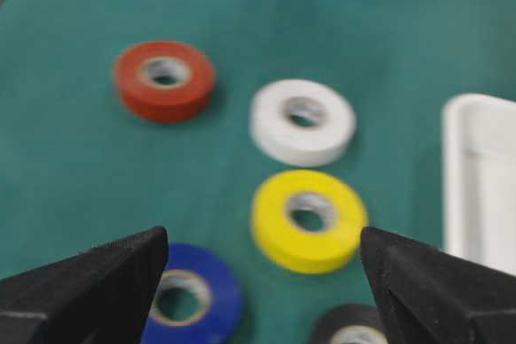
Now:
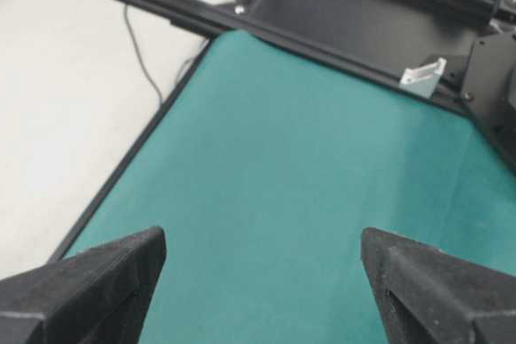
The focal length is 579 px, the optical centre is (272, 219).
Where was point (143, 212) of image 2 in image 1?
out of view
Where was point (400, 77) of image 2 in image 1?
out of view
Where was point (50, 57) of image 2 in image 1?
out of view
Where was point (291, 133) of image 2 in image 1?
out of view
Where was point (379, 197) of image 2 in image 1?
out of view
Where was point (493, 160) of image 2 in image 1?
out of view
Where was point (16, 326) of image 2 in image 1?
on the gripper
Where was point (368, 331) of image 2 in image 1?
[243, 31]
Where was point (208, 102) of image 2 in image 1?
out of view
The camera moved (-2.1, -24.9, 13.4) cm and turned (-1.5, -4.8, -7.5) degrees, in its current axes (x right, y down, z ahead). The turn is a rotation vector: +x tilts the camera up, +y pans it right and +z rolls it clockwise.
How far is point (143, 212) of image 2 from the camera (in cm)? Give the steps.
Match in image 1: out of view, so can't triangulate
Depth ≈ 38.6 cm
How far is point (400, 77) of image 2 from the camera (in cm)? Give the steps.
Match in image 1: out of view, so can't triangulate
Depth ≈ 46.5 cm
